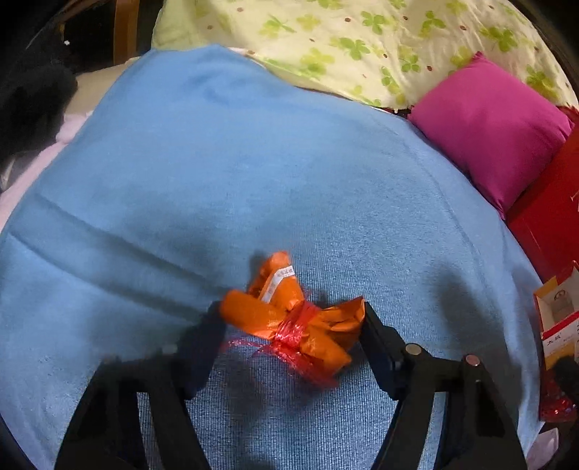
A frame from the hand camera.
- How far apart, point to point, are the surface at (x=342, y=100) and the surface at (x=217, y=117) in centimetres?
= 32.2
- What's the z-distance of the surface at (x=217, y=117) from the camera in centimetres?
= 24.1
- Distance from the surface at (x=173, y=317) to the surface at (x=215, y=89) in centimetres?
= 35.3
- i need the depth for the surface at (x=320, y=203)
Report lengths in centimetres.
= 17.5
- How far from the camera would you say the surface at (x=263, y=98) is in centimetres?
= 30.8
